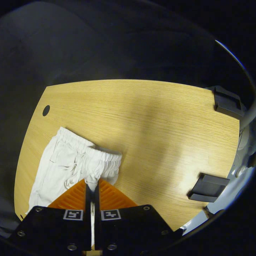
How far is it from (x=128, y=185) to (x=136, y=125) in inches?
5.32

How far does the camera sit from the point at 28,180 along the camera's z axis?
0.964 feet

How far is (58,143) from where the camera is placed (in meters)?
0.274

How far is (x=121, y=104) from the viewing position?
256mm

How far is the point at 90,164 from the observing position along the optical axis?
133 mm

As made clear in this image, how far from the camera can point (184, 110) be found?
20.5cm

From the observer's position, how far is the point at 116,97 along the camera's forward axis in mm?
267

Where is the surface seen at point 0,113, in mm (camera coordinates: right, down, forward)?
(-456, -72, 211)

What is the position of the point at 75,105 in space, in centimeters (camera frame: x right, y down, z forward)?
(-15.2, -7.8, 30.7)

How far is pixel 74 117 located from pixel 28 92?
28.7cm

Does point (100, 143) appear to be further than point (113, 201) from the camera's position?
Yes

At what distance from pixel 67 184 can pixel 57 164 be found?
0.076 m

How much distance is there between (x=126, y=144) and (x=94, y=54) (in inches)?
19.85

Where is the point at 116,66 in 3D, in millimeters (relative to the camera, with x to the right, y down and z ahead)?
(-32, -372, 527)

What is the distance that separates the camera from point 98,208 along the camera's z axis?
0.072 meters

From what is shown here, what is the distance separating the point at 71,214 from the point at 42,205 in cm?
35.0

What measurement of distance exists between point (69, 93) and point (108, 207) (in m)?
0.389

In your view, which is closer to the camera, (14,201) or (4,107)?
(4,107)

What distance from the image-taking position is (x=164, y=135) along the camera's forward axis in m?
0.206

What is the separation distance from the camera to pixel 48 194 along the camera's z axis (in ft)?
0.740

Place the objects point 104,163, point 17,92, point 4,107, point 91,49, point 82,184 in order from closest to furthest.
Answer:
point 82,184 → point 104,163 → point 4,107 → point 17,92 → point 91,49

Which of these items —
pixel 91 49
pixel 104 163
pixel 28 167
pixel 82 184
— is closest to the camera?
pixel 82 184

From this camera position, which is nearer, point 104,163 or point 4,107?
point 104,163
